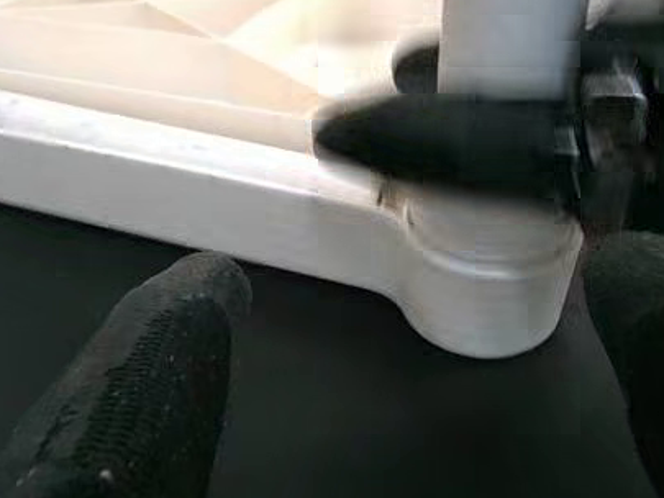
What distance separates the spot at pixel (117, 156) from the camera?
In this image, the depth of the spot at pixel (117, 156) is roughly 244 millimeters.

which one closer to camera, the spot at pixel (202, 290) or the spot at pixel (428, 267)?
The nearer to the camera, of the spot at pixel (202, 290) and the spot at pixel (428, 267), is the spot at pixel (202, 290).

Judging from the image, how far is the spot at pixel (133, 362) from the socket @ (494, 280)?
As the crow flies, the spot at pixel (133, 362) to the socket @ (494, 280) is 150 millimeters.

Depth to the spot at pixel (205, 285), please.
From the lens, the spot at pixel (205, 285) is about 89 millimeters away.

